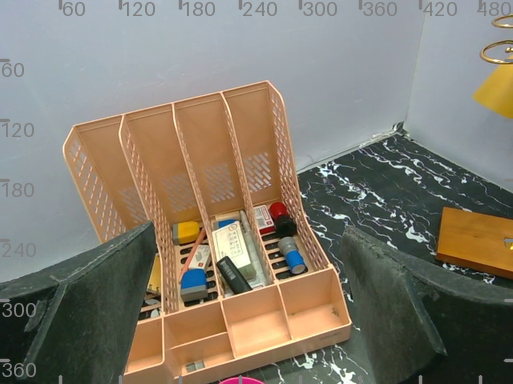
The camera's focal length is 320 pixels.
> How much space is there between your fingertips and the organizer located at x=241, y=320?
approx. 35 centimeters
